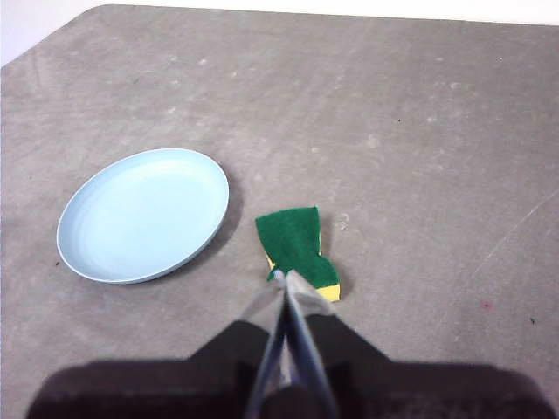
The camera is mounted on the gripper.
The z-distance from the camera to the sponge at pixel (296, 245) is thirty-nine centimetres.
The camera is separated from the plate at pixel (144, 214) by forty-eight centimetres.
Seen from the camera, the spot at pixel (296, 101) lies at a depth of fifty-nine centimetres.
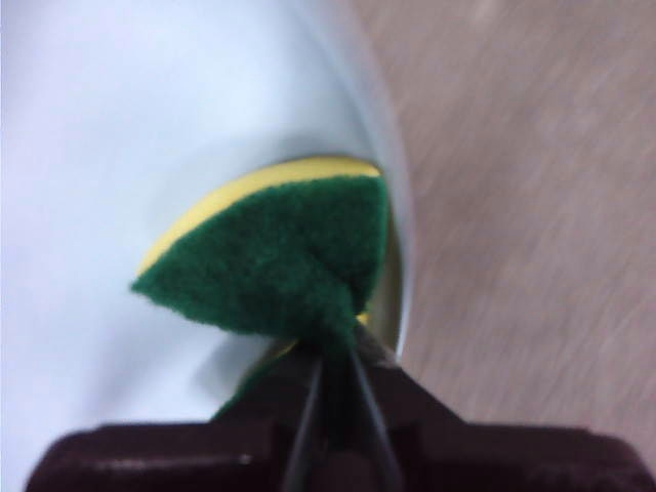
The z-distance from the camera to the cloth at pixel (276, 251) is fourteen centimetres.
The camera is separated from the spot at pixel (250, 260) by fourteen centimetres.
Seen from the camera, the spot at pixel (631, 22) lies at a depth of thirty-one centimetres.
